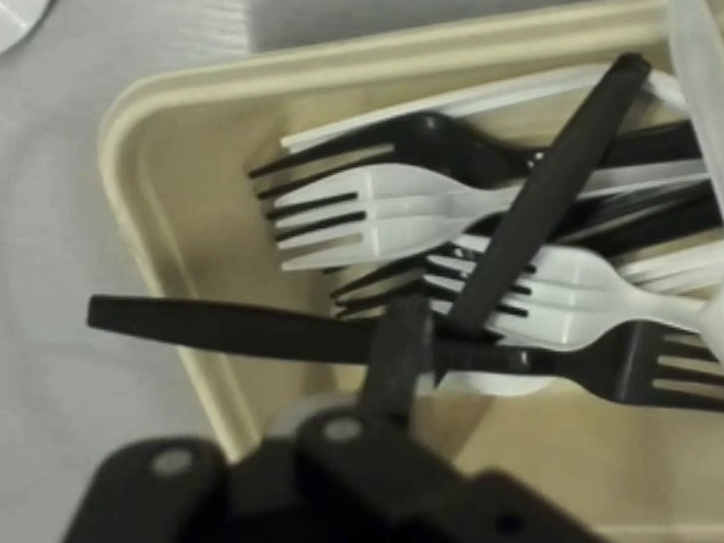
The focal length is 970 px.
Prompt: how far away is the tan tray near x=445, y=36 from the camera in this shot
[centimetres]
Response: 17.9

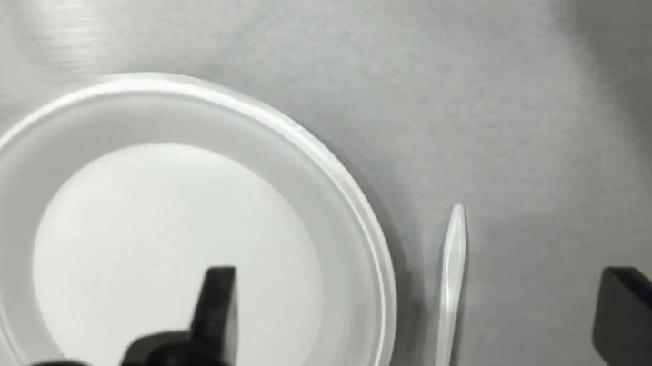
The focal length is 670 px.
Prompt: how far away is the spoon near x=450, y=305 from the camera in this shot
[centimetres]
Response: 32.7

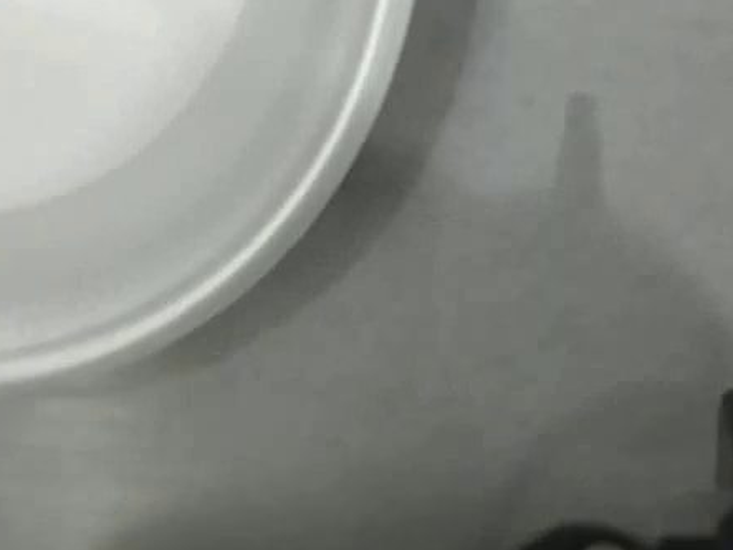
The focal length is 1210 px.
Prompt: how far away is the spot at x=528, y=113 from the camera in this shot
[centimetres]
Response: 25.4

